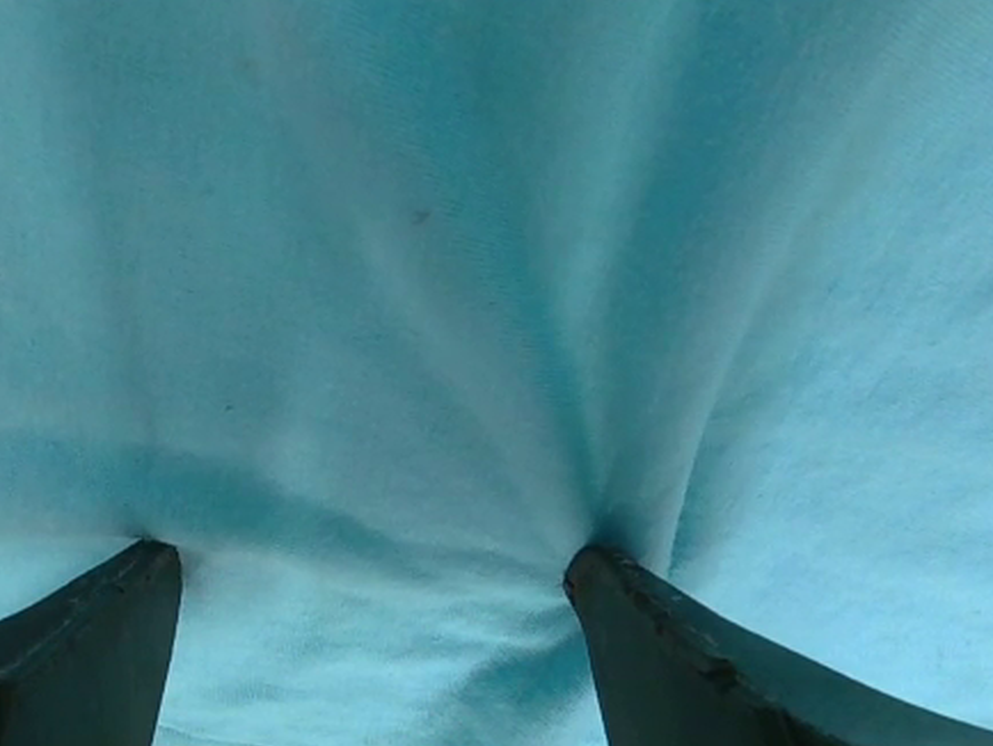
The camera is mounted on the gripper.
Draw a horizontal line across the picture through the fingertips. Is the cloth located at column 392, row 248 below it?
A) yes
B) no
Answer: B
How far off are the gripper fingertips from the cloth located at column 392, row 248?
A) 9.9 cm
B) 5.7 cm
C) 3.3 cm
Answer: B
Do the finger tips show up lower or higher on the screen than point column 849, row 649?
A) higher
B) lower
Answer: A
